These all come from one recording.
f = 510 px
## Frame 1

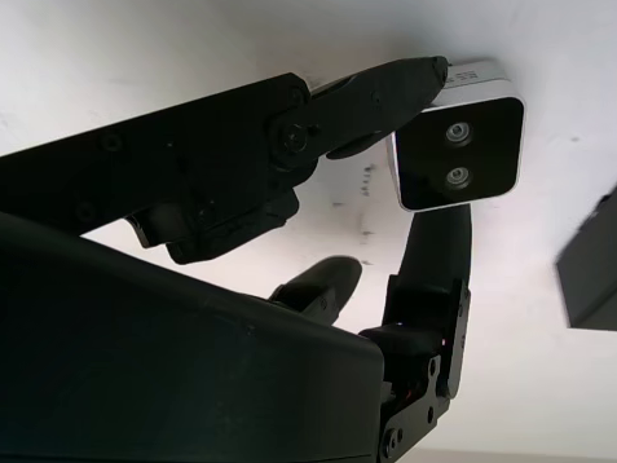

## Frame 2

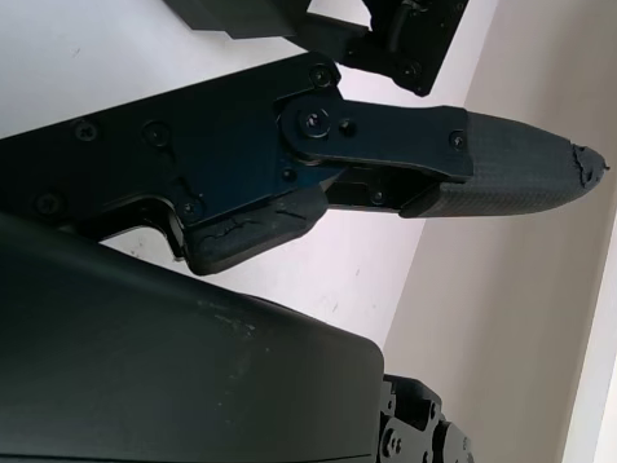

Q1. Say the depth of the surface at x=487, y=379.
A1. The estimated depth of the surface at x=487, y=379 from the camera is 0.667m.

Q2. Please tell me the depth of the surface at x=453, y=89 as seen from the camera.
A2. Relative to the camera, the surface at x=453, y=89 sits at a depth of 0.727m.

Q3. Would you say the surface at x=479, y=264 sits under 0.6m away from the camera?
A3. No

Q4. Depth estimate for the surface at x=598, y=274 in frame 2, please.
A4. The range from the camera to the surface at x=598, y=274 in frame 2 is 0.600m.

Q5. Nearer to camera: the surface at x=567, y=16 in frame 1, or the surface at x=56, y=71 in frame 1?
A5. Of the surface at x=567, y=16 in frame 1 and the surface at x=56, y=71 in frame 1, the camera is closer to the surface at x=567, y=16 in frame 1.

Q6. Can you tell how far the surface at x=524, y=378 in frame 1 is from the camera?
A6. The distance from the camera to the surface at x=524, y=378 in frame 1 is 0.422m.

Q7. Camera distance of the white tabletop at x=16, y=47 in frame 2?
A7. The white tabletop at x=16, y=47 in frame 2 lies at roughly 0.186m from the camera.

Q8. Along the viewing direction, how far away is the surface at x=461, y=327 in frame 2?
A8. The surface at x=461, y=327 in frame 2 appears at a camera distance of 0.690m.

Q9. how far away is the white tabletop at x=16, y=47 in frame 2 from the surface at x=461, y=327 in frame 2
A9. The Euclidean distance from the surface at x=461, y=327 in frame 2 to the white tabletop at x=16, y=47 in frame 2 measures 0.627m.

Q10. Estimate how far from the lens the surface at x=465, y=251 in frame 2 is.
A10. The surface at x=465, y=251 in frame 2 appears at a camera distance of 0.717m.

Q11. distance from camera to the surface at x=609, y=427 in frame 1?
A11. Measured from the camera, the surface at x=609, y=427 in frame 1 is 0.549m away.

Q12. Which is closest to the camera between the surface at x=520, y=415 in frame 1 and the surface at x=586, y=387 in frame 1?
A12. Of the surface at x=520, y=415 in frame 1 and the surface at x=586, y=387 in frame 1, the one in front from the camera's view is the surface at x=586, y=387 in frame 1.

